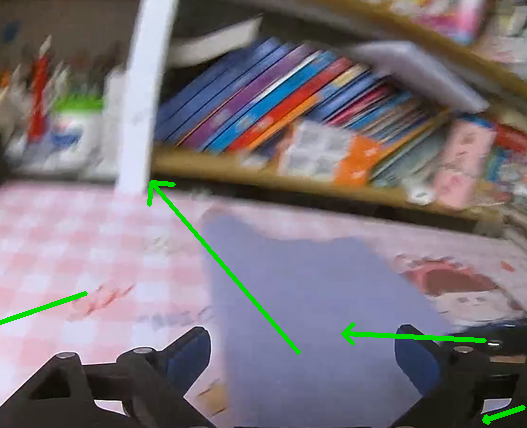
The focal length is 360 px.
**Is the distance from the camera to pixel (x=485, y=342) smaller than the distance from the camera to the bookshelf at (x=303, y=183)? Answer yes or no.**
Yes

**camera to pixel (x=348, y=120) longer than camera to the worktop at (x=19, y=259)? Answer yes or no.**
Yes

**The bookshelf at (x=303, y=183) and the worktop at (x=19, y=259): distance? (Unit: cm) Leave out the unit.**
39.3

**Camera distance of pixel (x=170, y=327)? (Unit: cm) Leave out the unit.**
24.5

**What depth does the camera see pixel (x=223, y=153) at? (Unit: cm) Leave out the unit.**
54.6

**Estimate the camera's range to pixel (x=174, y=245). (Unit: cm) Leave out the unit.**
35.3

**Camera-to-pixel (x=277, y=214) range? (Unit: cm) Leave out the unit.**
48.0

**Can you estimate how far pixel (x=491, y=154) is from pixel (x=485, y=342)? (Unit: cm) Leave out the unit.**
71.8

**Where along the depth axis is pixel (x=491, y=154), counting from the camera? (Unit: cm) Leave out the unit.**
69.7

